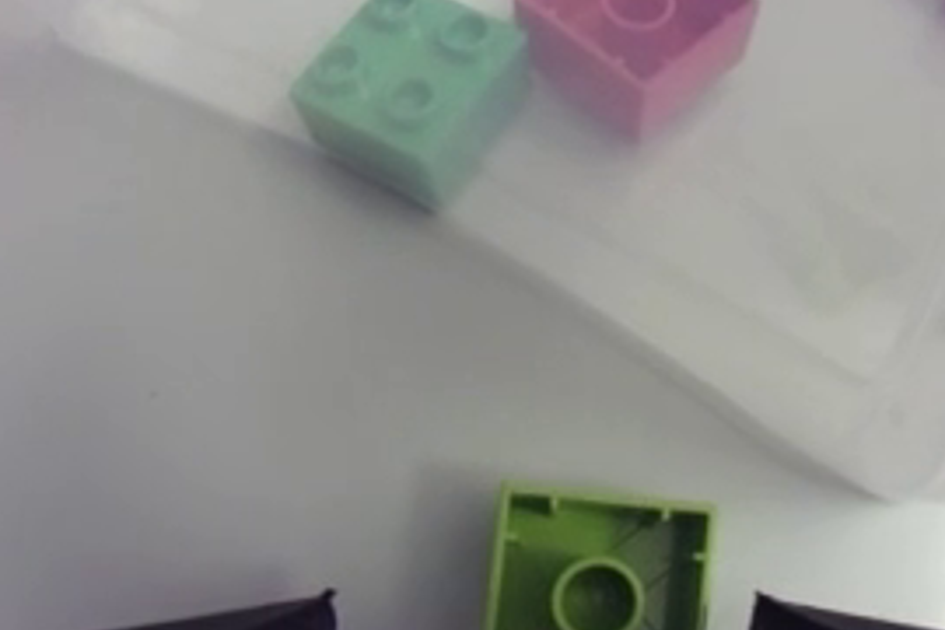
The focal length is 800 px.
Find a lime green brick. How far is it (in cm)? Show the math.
Location: (596, 614)
Edges: (492, 589), (704, 612)
Apparent span = √((704 - 492)² + (612 - 589)²) = 213 px
Real span ≈ 3.1 cm
Depth = focal length · real span / apparent span = 800 · 3.1 / 213 = 11.6 cm
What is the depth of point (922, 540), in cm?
13.4
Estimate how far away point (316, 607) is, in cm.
10.4
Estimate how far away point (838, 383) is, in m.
0.140
